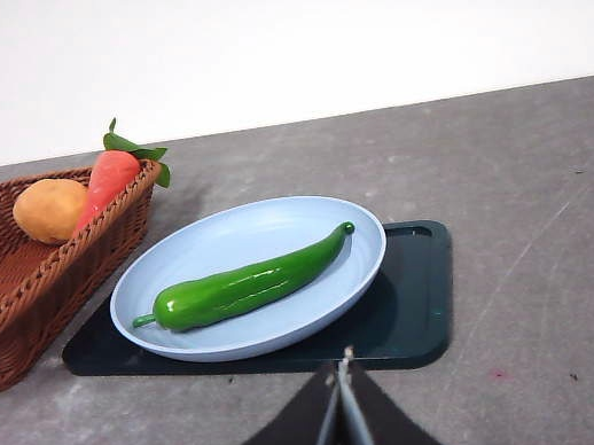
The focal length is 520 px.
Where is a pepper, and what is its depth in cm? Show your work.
Pixel: (247, 283)
Edge pixels: (136, 326), (339, 251)
Size in the image = sqrt((339 - 136)^2 + (326 - 251)^2) = 216 px
Physical size: about 15.1 cm
Distance = focal length * physical size / size in the image = 520 * 15.1 / 216 = 36.4 cm
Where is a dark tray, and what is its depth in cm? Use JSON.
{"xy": [413, 299], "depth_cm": 34.4}
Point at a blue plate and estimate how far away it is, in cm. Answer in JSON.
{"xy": [204, 248], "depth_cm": 43.6}
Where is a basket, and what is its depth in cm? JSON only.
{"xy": [14, 293], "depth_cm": 32.6}
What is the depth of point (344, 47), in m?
0.686
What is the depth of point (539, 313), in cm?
31.5
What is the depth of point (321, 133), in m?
0.680
